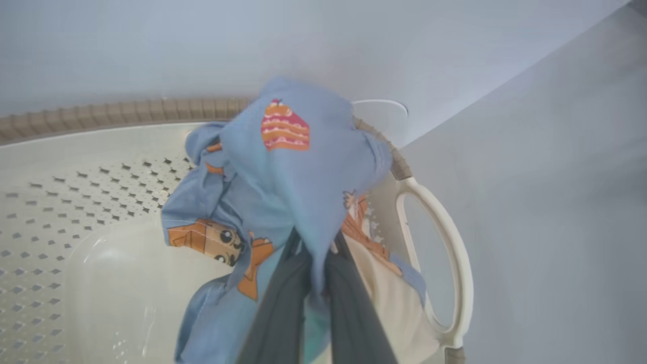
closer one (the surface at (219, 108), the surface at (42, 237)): surface at (219, 108)
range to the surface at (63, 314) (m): 0.19
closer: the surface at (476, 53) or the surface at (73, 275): surface at (476, 53)
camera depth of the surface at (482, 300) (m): 0.35
